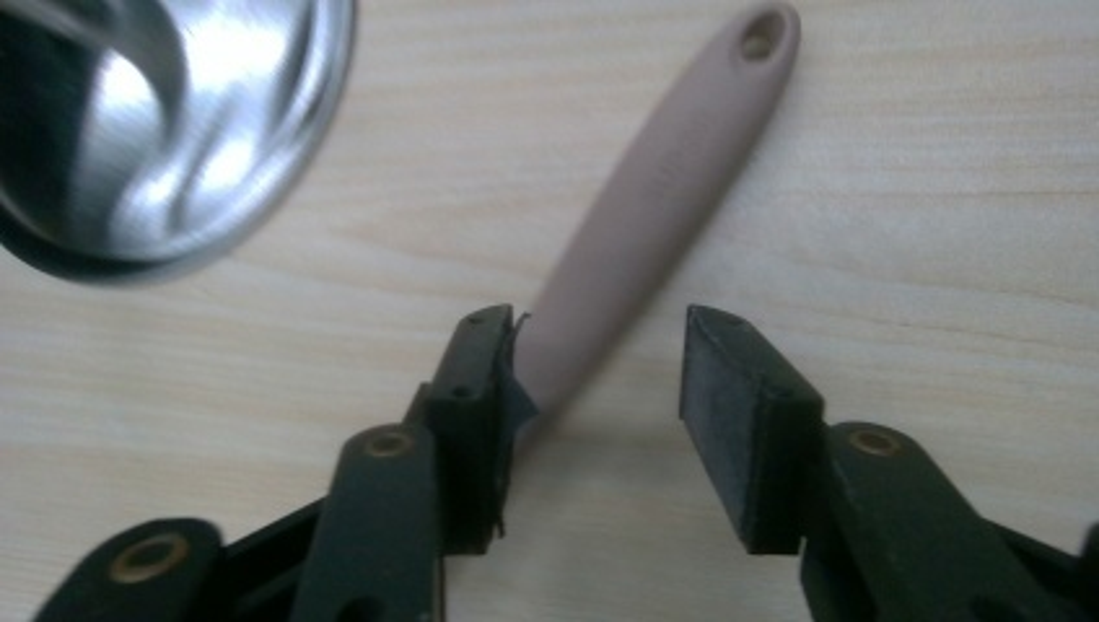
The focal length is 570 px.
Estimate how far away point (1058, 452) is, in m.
0.119
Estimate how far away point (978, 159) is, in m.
0.125
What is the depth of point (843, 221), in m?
0.130
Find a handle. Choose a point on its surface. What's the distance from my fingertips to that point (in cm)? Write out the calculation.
Where the fingertips would meet: pixel (593, 343), depth ≈ 11.2 cm
Handle: pixel (685, 159), depth ≈ 13.0 cm
Forward = object depth - fingertip depth = 13.0 - 11.2 = 1.8 cm
Right of the fingertips ≈ 2.3 cm
Down from the fingertips ≈ -4.2 cm
Distance = √(forward² + right² + down²) = √(1.8² + 2.3² + (-4.2)²) = 5.1 cm
